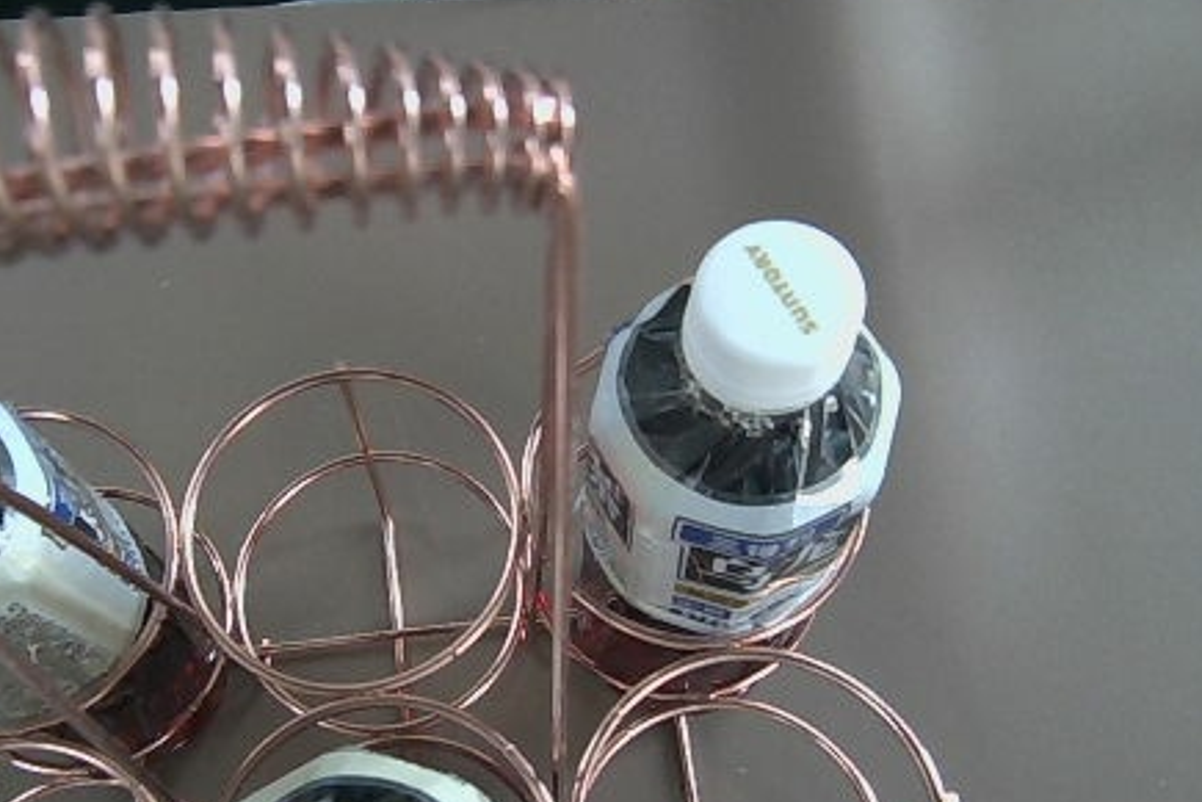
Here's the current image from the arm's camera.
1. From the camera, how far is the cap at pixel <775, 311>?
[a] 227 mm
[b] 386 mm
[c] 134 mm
[a]
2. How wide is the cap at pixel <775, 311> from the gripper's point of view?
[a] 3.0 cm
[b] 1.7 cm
[a]
